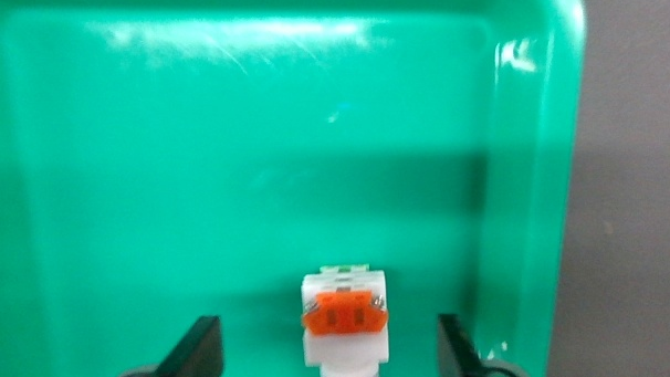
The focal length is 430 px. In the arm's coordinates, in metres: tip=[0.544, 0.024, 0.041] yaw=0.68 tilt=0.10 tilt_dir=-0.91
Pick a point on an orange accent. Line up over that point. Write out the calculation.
Orange accent: pixel (345, 313)
Spot straight below the gripper: (332, 325)
Offset right in the picture: about 0.005 m
Offset up in the picture: about 0.005 m
Picture right, in the arm's axes = (cos(yaw), sin(yaw)) = (cos(0.68), sin(0.68)) = (0.778, 0.629)
Picture up, in the arm's axes = (-sin(yaw), cos(yaw)) = (-0.629, 0.778)
Move = offset right * picture right + offset up * picture up = 0.005 * (0.778, 0.629) + 0.005 * (-0.629, 0.778) = (0.001, 0.007) m
Target = tip + move = (0.544, 0.024) + (0.001, 0.007) = (0.545, 0.031) m
Distance to move = sqrt(0.001^2 + 0.007^2) = 0.007 m
Lined up before moving (within 0.02 m)? 0.007 < 0.02, so yes
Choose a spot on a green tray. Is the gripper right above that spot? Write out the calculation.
Green tray: pixel (241, 110)
Spot straight below the gripper: (332, 325)
Offset right in the picture: about -0.040 m
Offset up in the picture: about 0.090 m
Picture right, in the arm's axes = (cos(yaw), sin(yaw)) = (cos(0.68), sin(0.68)) = (0.778, 0.629)
Picture up, in the arm's axes = (-sin(yaw), cos(yaw)) = (-0.629, 0.778)
Move = offset right * picture right + offset up * picture up = -0.040 * (0.778, 0.629) + 0.090 * (-0.629, 0.778) = (-0.088, 0.045) m
Target = tip + move = (0.544, 0.024) + (-0.088, 0.045) = (0.456, 0.069) m
Distance to move = sqrt((-0.088)^2 + 0.045^2) = 0.099 m
Lined up (within 0.02 m)? 0.099 >= 0.02, so no
